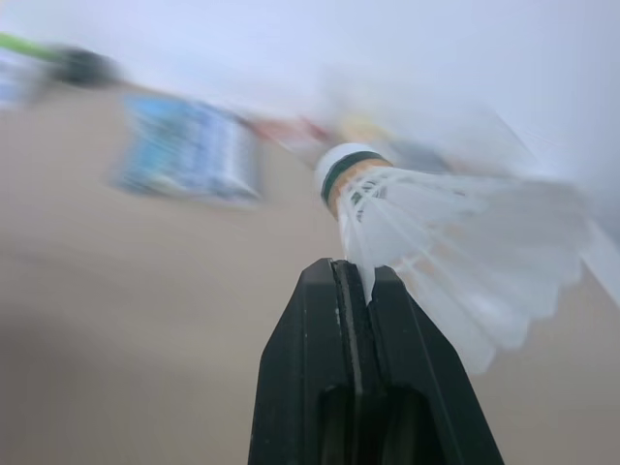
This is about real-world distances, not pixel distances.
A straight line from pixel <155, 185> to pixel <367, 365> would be 37.2 cm long.
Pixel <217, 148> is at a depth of 44.6 cm.
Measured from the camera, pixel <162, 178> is 38.8 cm away.
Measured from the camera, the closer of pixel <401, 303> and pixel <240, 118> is pixel <401, 303>.
